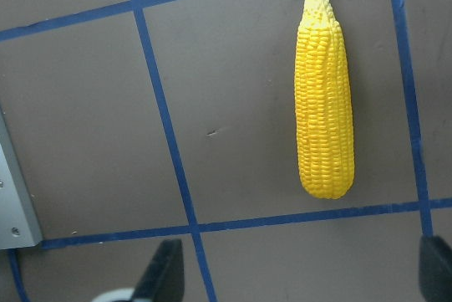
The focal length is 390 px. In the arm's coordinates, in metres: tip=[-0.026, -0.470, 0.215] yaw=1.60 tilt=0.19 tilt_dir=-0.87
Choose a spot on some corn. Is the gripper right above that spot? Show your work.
Corn: at (324, 115)
Going straight down, the gripper lands at: (313, 131)
Offset right in the picture ≈ 0.008 m
Offset up in the picture ≈ 0.015 m
Picture right, in the arm's axes = (cos(yaw), sin(yaw)) = (cos(1.60), sin(1.60)) = (-0.029, 1.000)
Picture up, in the arm's axes = (-sin(yaw), cos(yaw)) = (-1.000, -0.029)
Move = offset right × picture right + offset up × picture up = 0.008 × (-0.029, 1.000) + 0.015 × (-1.000, -0.029) = (-0.015, 0.008) m
Target = tip + move = (-0.026, -0.470) + (-0.015, 0.008) = (-0.041, -0.462) m
Length of the move = √((-0.015)² + 0.008²) = 0.017 m
Lined up (within 0.02 m)? 0.017 < 0.02, so yes
